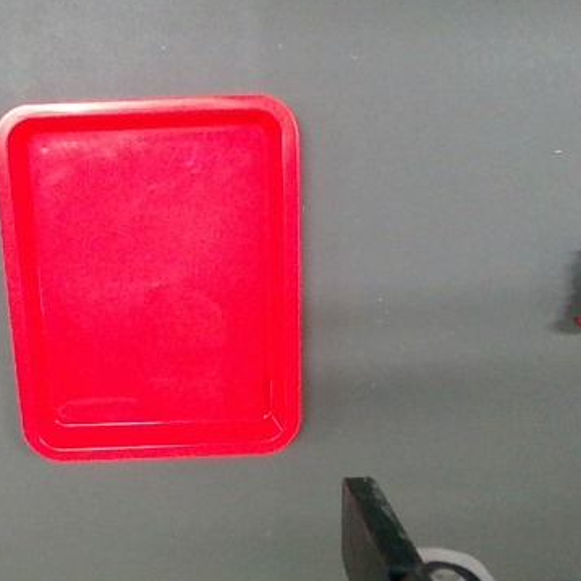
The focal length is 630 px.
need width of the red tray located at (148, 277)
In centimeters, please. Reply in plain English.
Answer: The red tray located at (148, 277) measures 26.6 cm across.
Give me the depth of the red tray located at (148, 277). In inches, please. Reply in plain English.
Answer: The distance from the camera to the red tray located at (148, 277) is 23.3 in.
